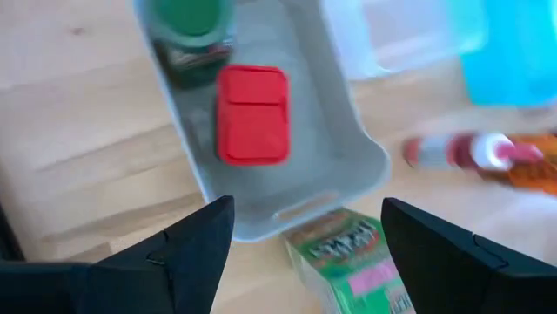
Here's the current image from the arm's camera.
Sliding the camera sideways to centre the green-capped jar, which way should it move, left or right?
left
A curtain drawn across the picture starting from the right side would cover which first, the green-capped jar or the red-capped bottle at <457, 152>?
the red-capped bottle
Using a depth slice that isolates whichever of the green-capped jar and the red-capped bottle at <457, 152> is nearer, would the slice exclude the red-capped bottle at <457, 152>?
yes
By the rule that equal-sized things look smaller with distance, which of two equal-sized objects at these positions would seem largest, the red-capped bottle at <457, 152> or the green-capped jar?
the green-capped jar
